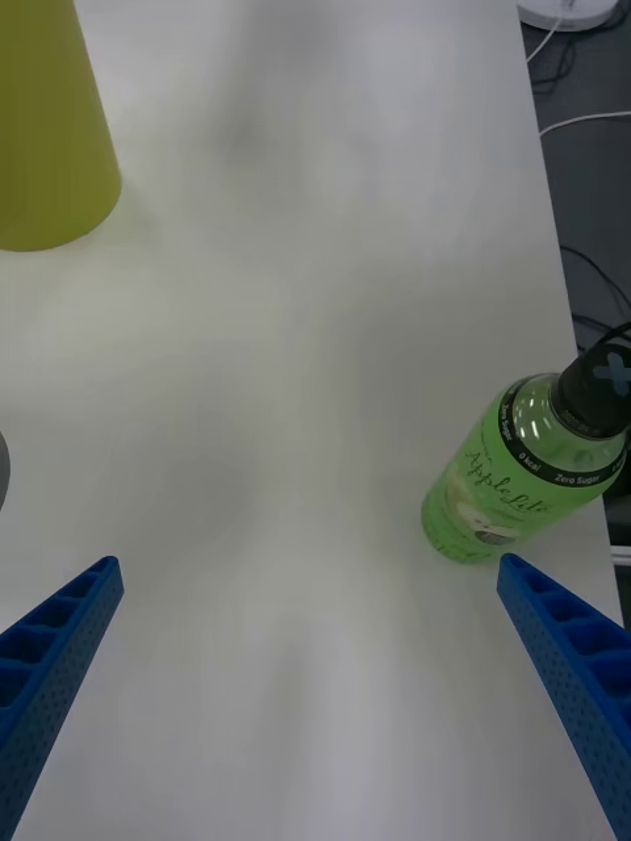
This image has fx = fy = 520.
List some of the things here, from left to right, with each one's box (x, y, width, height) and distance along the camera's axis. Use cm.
yellow-green cylinder: [0, 0, 121, 251]; 43.0 cm
green bottle: [422, 329, 209, 233]; 21.5 cm
black cable: [531, 1, 100, 95]; 187.8 cm
black cable: [572, 313, 39, 21]; 137.5 cm

